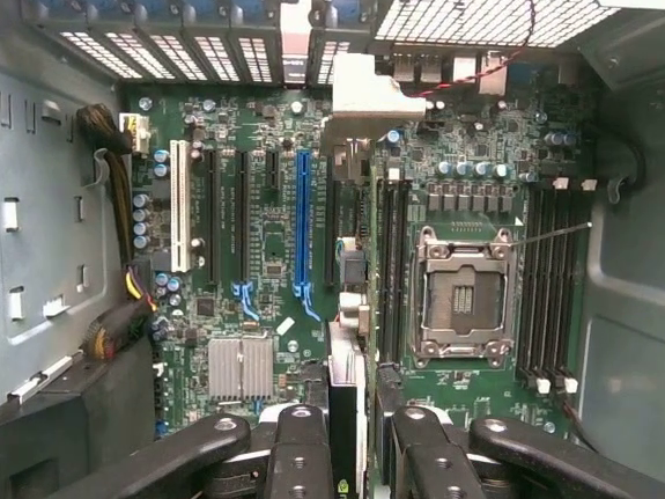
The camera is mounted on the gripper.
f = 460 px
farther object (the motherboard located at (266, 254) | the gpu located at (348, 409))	the motherboard
